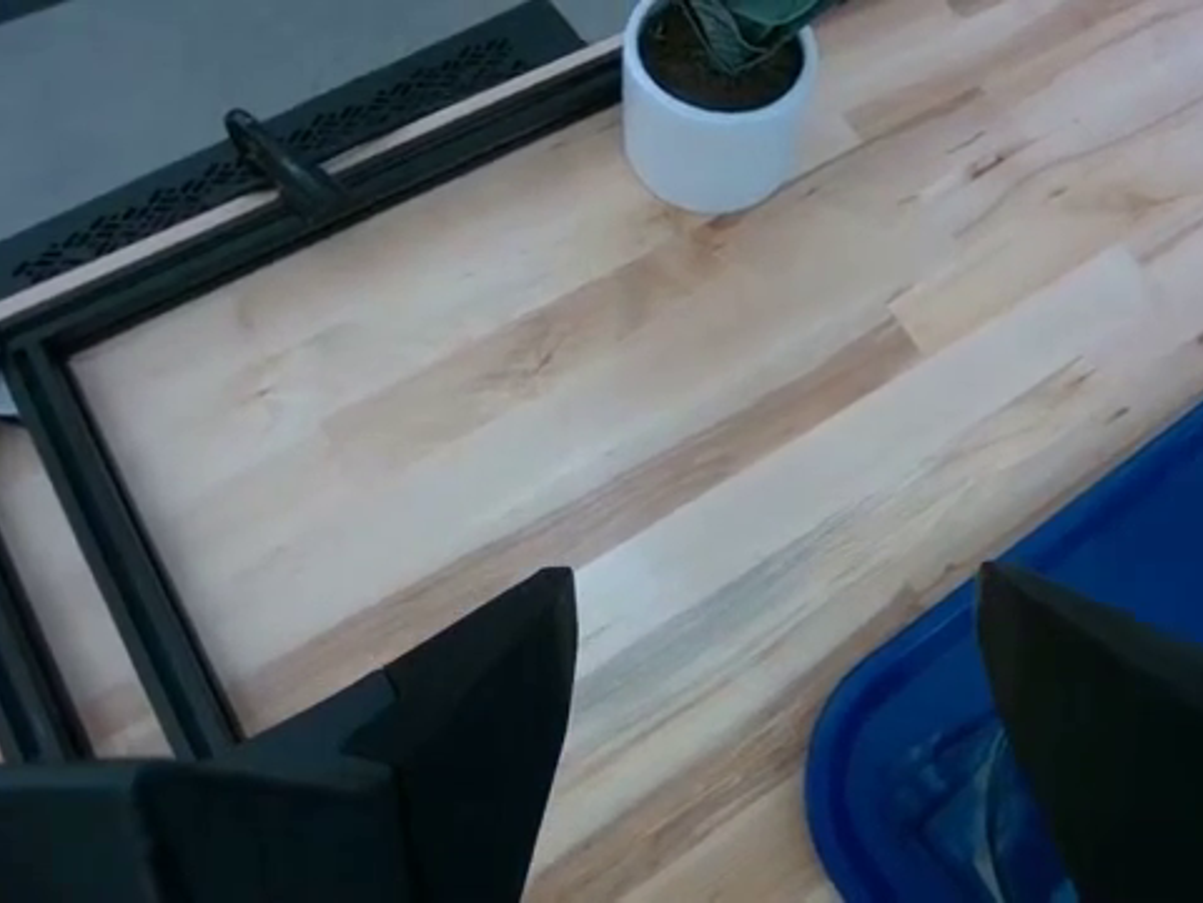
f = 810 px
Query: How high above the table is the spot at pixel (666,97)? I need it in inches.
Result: 2.8 in
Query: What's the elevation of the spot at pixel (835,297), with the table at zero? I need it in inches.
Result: 0.0 in
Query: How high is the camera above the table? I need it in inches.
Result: 15.2 in
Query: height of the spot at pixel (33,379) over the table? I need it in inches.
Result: 0.7 in
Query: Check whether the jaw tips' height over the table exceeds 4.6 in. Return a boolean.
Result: true
